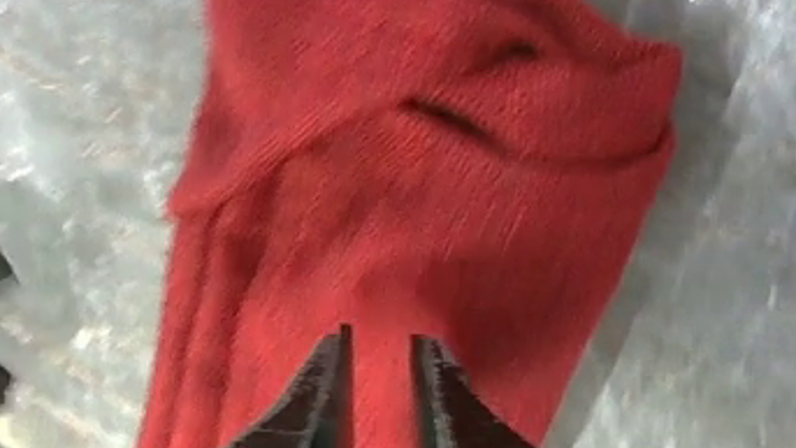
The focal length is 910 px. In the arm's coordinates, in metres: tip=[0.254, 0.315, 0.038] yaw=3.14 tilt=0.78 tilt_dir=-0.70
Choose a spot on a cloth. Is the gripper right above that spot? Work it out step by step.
Cloth: at (430, 140)
Spot straight below the gripper: (470, 295)
Error right in the image ≈ 0.003 m
Error up in the image ≈ 0.035 m
Image right, in the arm's axes = (cos(yaw), sin(yaw)) = (cos(3.14), sin(3.14)) = (-1.000, 0.002)
Image up, in the arm's axes = (-sin(yaw), cos(yaw)) = (-0.002, -1.000)
Move = error right · image right + error up · image up = 0.003 · (-1.000, 0.002) + 0.035 · (-0.002, -1.000) = (-0.003, -0.035) m
Goal = tip + move = (0.254, 0.315) + (-0.003, -0.035) = (0.251, 0.280) m
Length of the move = √((-0.003)² + (-0.035)²) = 0.035 m
Lined up (within 0.02 m)? 0.035 ≥ 0.02, so no
